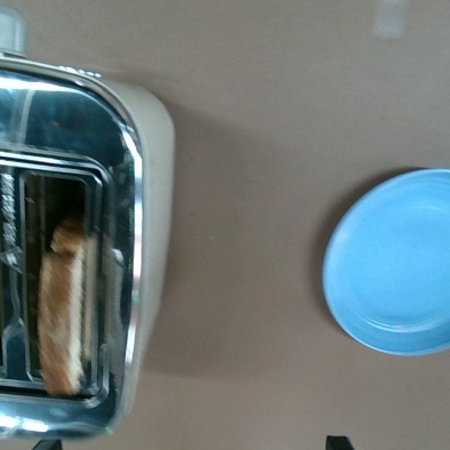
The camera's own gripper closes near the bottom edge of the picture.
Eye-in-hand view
How far are the gripper fingertips from the bread slice located at (x=63, y=263)? In mm, please. Roughly is fine.
Answer: Looks like 129 millimetres.
How far are the gripper fingertips from the plate located at (x=425, y=256)? In mm, please. Roughly is fine.
Answer: Looks like 371 millimetres.
How far are the gripper fingertips from the toaster? In mm, please. Roughly is fine.
Answer: Looks like 175 millimetres.
